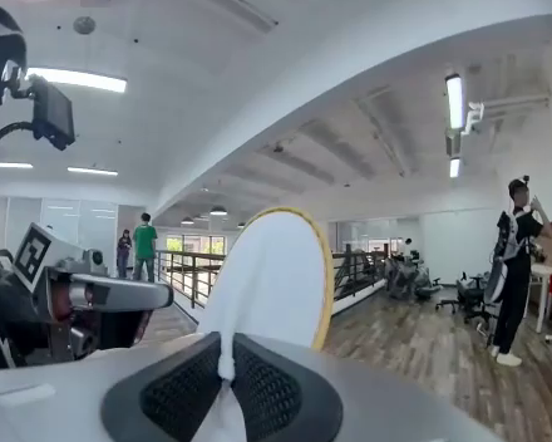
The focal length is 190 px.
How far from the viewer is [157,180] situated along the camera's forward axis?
4877 mm

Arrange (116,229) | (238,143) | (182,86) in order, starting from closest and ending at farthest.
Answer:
(238,143)
(182,86)
(116,229)

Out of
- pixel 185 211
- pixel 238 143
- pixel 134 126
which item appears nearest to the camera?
pixel 238 143

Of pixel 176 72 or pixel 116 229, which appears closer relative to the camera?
pixel 176 72

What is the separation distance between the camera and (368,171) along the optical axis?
19.254 ft

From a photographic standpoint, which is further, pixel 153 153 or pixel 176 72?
pixel 153 153

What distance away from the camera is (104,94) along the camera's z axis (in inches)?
79.26

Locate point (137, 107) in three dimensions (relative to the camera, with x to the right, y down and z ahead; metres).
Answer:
(-2.378, -2.170, 2.571)

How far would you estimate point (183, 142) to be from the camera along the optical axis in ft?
10.992

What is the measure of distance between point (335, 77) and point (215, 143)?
170.1cm

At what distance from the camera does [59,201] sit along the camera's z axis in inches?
114.91

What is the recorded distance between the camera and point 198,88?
255.3 centimetres

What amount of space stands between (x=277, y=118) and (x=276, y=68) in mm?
625

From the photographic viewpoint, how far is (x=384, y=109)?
117.51 inches

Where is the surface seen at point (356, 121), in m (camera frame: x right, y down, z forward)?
(1.644, -1.943, 3.533)

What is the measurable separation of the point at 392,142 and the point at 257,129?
11.947 feet

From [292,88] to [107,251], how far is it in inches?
221.11

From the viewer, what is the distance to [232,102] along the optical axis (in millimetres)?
2131

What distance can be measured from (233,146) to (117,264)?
4.845 meters

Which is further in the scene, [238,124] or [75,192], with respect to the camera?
[75,192]

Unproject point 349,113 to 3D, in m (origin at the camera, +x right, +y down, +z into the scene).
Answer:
(1.425, -1.980, 3.331)

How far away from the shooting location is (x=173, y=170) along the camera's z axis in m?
3.737

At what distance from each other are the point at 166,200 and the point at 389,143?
5206mm
